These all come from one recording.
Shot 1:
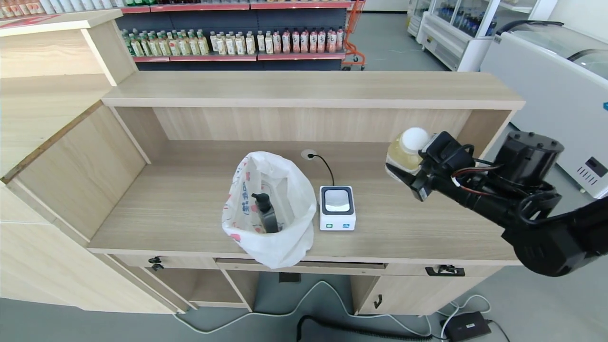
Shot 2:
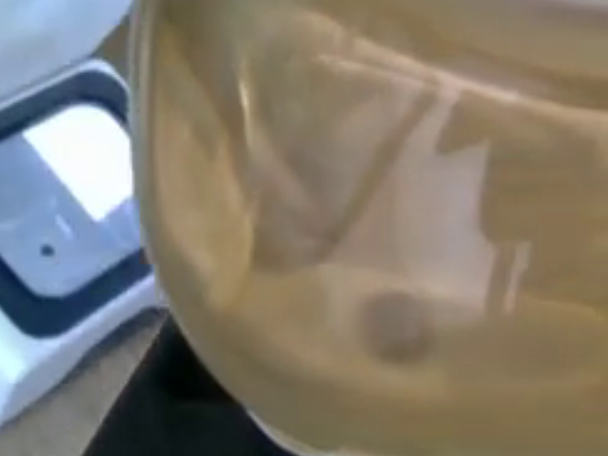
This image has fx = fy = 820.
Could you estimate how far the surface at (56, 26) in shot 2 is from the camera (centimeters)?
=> approx. 39.5 cm
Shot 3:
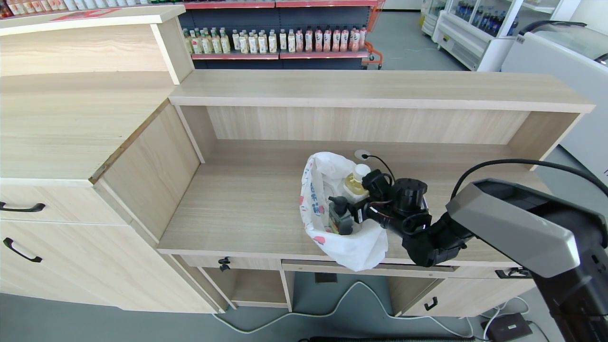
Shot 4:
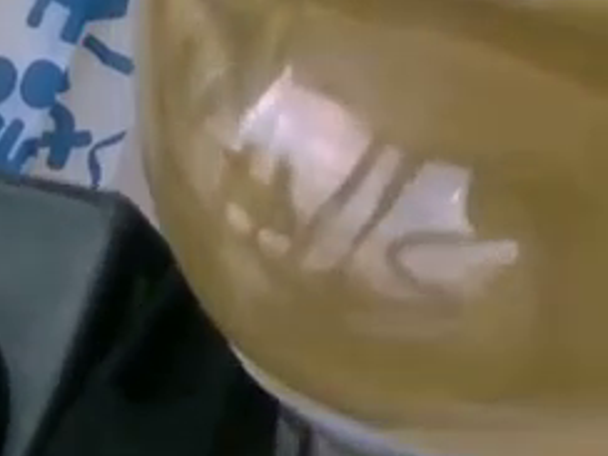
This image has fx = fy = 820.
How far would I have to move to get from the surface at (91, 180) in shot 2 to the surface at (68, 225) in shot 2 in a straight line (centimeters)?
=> approx. 2.0 cm
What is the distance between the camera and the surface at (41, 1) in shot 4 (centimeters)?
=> approx. 16.0 cm
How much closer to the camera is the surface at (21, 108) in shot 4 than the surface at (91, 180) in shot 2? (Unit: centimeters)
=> 16.7 cm
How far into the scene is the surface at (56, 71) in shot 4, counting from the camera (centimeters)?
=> approx. 16.4 cm
